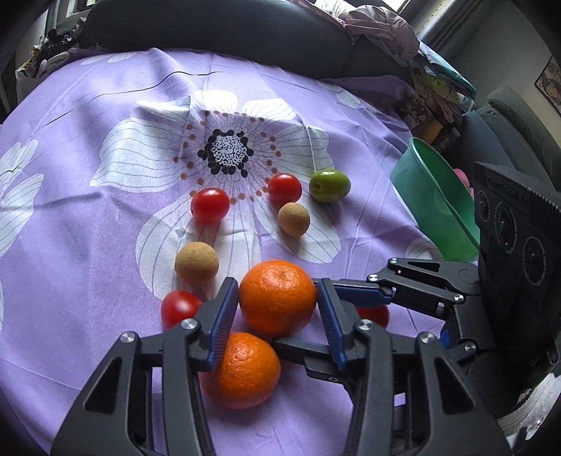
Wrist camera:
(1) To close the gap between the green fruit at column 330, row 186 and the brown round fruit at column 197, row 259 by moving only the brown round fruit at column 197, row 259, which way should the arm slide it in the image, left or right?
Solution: Right.
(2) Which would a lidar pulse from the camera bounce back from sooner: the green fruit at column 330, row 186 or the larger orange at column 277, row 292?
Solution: The larger orange.
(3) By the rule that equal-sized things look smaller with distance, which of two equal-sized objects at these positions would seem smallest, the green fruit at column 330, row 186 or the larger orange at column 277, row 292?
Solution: The green fruit.
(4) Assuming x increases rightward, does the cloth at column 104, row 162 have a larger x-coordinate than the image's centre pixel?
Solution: No.
